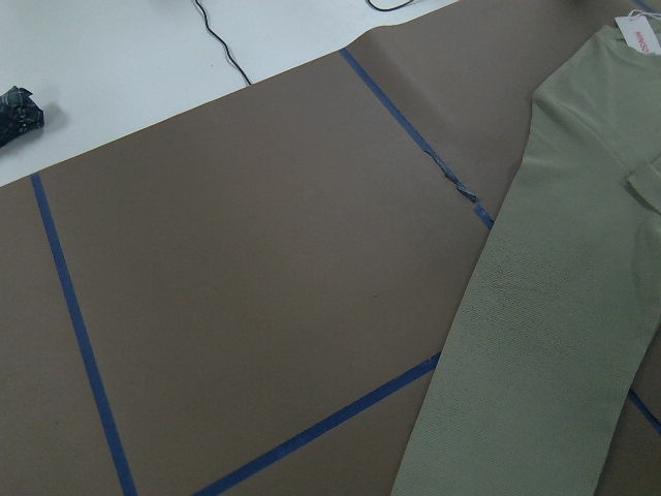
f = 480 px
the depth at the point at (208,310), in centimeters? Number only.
45.5
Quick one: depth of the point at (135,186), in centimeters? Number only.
52.7
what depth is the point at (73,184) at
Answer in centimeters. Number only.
53.1
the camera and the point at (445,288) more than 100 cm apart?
Nope
